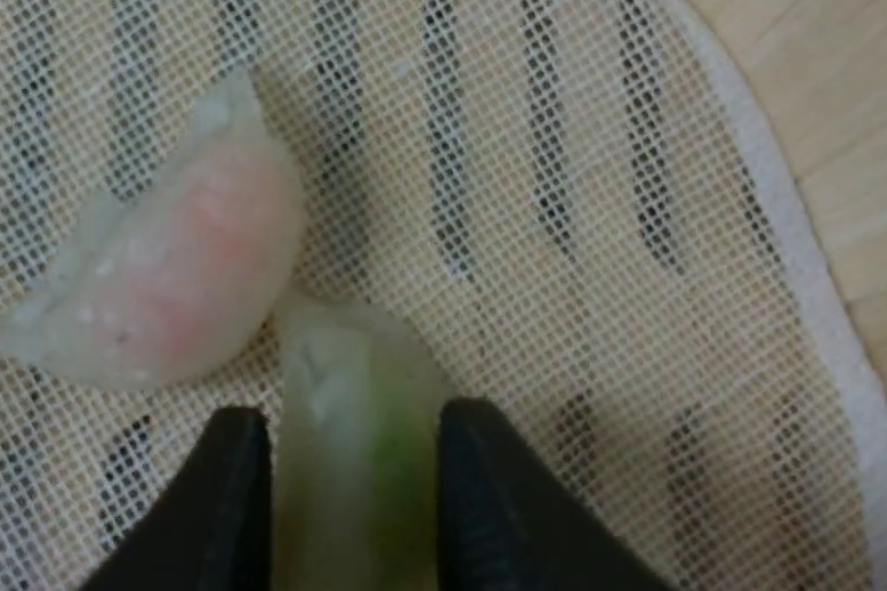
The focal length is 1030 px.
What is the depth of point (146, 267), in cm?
12.7
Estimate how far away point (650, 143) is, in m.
0.139
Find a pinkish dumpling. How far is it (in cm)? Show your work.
Pixel: (151, 302)
Endpoints: (81, 381), (274, 138)
Apparent size = √((274 − 81)² + (381 − 138)²) = 310 px
True size ≈ 3.9 cm
Distance = focal length × true size / apparent size = 1030 × 3.9 / 310 = 13.0 cm
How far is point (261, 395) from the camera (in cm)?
13.1
